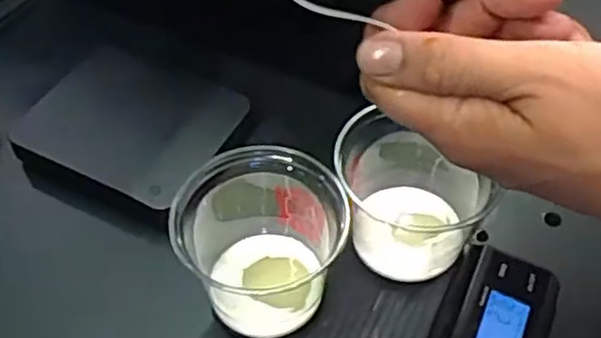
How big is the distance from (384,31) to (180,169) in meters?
0.285

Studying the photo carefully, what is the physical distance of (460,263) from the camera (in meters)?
0.455

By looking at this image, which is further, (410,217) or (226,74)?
(226,74)

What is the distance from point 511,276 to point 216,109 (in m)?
0.254

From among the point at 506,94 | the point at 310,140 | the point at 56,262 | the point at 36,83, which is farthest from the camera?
the point at 36,83

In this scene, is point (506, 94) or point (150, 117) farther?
point (150, 117)

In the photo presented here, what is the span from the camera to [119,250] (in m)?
0.498

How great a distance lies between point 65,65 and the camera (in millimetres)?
644

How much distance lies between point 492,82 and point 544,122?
0.070 ft

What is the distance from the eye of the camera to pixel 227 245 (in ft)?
1.460

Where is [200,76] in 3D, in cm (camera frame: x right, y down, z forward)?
(-8.5, -7.9, 58.8)

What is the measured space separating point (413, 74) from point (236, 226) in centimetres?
23.5

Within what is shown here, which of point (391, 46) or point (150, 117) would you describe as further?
point (150, 117)

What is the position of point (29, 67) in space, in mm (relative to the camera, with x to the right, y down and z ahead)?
(-252, -94, 633)

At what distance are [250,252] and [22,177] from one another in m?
0.216

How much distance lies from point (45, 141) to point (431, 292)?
305 millimetres

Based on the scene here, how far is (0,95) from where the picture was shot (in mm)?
600

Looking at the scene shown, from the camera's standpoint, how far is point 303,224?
1.434ft

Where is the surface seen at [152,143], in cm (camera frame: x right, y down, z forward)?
(-11.1, -1.9, 51.4)

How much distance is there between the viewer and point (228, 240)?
0.446m

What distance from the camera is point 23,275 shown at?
0.511 m

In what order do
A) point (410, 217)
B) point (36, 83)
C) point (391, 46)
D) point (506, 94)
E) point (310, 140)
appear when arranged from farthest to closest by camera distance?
1. point (36, 83)
2. point (310, 140)
3. point (410, 217)
4. point (391, 46)
5. point (506, 94)

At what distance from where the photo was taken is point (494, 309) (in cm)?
44.4
